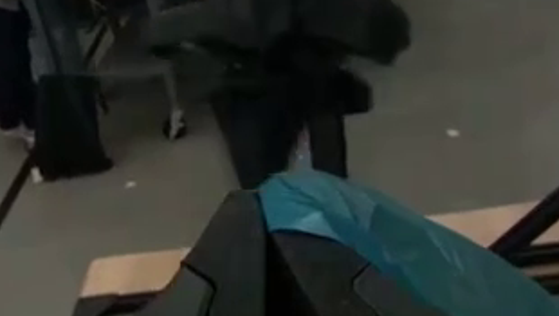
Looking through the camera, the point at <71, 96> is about 2.608 meters away.
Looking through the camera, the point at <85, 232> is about 2.361 meters away.
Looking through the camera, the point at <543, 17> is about 3.538 meters away.
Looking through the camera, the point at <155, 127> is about 3.049 meters away.
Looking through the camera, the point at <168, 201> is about 2.480 meters away.
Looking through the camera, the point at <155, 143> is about 2.902 meters away.
